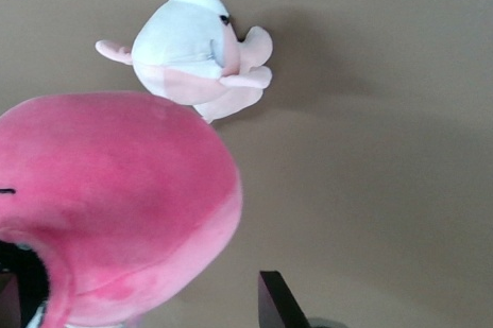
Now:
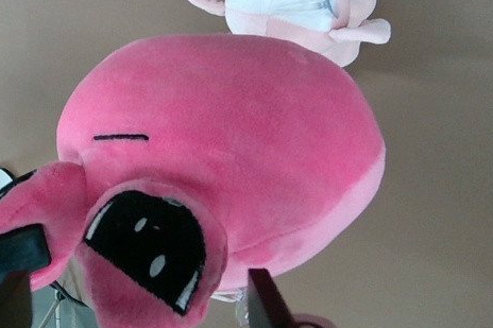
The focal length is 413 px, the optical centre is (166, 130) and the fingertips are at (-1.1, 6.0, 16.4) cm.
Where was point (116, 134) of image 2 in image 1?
out of view
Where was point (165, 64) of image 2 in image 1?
[38, 124]
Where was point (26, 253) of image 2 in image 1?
out of view
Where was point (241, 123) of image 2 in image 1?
[93, 175]
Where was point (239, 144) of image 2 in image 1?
[90, 194]
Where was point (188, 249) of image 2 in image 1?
[33, 287]
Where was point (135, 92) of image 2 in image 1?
[9, 151]
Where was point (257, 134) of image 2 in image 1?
[107, 184]
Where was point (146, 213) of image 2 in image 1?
out of view
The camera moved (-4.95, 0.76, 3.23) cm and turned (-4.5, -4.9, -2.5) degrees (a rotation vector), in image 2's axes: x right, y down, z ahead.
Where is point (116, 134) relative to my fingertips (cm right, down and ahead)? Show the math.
In image 1: out of view, so can't triangulate
Estimated depth ≈ 18.1 cm
Right of the camera = (x − centre x) × depth / focal length = (116 − 166) × 18.1 / 413 = -2.2 cm
Down from the camera = (y − centre y) × depth / focal length = (134 − 130) × 18.1 / 413 = 0.2 cm
Offset = (right, down, depth) − fingertips = (-2.2, 0.2, 18.1) − (-1.1, 6.0, 16.4) = (-1.1, -5.8, 1.7) cm
Between the fingers? no
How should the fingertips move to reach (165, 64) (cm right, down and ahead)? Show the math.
In image 1: (38, 124)
Lens distortion: small
Without the rotation = (38, 124) rotated by (4.5, 4.9, 2.5) degrees = (76, 87)
Parallax in x = 76 − 165 = -89 px
Pixels from centre = 76 − 166 = -90 px
Depth = (focal length × move right − pixels from centre × move ahead) / parallax = (413 × (-4.95) − (-90) × 3.23) / (-89) = (-2044.35 − (-290.7)) / (-89) = -1753.65 / (-89) = 19.7 cm
Right of the camera = (x − centre x) × depth / focal length = (165 − 166) × 19.7 / 413 = 0.0 cm
Down from the camera = (y − centre y) × depth / focal length = (64 − 130) × 19.7 / 413 = -3.1 cm
Offset = (right, down, depth) − fingertips = (0.0, -3.1, 19.7) − (-1.1, 6.0, 16.4) = (1.1, -9.1, 3.3) cm
Between the fingers? no
